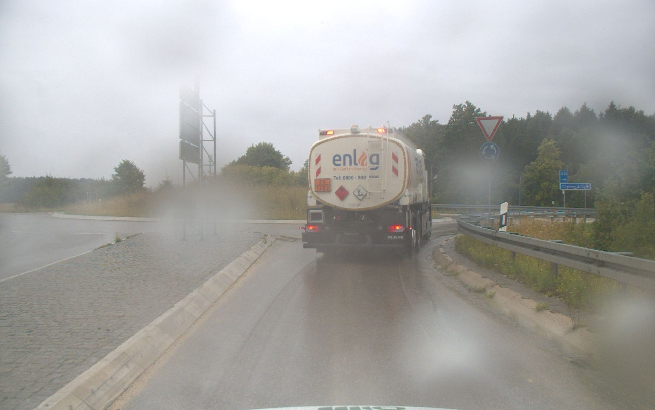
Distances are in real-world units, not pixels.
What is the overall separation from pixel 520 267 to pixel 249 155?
640 cm

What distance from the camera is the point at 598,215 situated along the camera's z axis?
17.0m

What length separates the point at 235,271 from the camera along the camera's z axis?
10.4 metres

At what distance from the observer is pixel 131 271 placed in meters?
9.72

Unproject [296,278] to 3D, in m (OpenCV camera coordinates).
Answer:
(-0.83, 1.68, 12.72)

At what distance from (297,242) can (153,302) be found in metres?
5.94

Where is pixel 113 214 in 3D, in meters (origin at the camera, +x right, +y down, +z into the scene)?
(-11.87, 0.64, 29.72)

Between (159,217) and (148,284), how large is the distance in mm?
20620

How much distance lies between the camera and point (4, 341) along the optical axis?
17.0 ft

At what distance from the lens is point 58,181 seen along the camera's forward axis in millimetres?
57258

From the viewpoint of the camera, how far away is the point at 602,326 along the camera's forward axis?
6177mm

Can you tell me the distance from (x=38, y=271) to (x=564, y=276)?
8929 millimetres

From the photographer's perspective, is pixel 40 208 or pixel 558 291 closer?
pixel 558 291

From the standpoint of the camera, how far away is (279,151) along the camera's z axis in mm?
12900

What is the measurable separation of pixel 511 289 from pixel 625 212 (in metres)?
8.26

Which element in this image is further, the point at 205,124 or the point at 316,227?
the point at 205,124

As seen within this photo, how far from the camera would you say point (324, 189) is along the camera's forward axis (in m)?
12.9

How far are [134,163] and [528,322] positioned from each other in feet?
196

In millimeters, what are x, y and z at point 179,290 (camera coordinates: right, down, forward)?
(-2172, 1207, 7820)

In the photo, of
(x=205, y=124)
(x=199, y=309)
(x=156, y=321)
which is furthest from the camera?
(x=205, y=124)

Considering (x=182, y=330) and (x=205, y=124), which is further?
(x=205, y=124)

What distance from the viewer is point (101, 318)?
608 centimetres

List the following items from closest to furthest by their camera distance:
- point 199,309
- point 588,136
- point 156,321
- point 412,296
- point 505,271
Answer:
point 156,321
point 199,309
point 505,271
point 412,296
point 588,136
